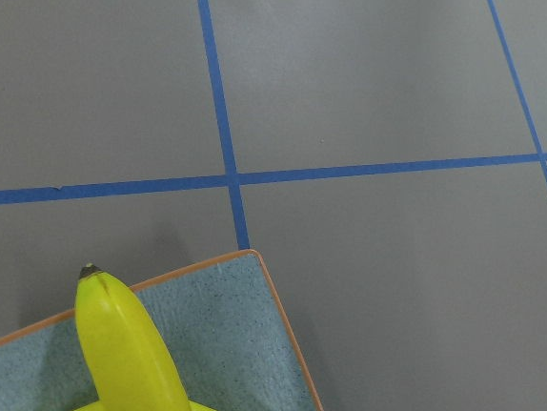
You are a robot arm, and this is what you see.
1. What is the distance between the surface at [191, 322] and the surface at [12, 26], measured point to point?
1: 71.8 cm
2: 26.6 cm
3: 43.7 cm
2
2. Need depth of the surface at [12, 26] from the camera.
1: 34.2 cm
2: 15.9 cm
1
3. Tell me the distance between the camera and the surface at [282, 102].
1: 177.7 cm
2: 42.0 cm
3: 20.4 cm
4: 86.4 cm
2
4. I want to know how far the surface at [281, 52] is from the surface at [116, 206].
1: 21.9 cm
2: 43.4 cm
1
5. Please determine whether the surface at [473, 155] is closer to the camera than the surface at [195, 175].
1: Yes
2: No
2
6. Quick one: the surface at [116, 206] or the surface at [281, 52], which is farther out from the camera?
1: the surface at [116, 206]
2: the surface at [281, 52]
2
